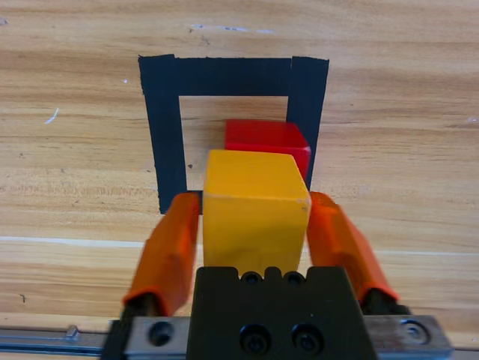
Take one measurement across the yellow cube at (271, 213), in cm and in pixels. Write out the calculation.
Actual size ≈ 3.9 cm
Opposite edges: (204, 210), (309, 216)
Size in pixels = √((309 - 204)² + (216 - 210)²) = 105 px
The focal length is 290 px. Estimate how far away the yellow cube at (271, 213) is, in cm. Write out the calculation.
Distance = focal length · actual size / size in pixels = 290 · 3.9 / 105 = 10.8 cm
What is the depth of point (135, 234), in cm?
21.9
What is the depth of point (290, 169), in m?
0.121
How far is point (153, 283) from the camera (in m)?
0.089
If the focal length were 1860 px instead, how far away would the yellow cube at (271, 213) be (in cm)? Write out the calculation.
Distance = focal length · actual size / size in pixels = 1860 · 3.9 / 105 = 69.1 cm
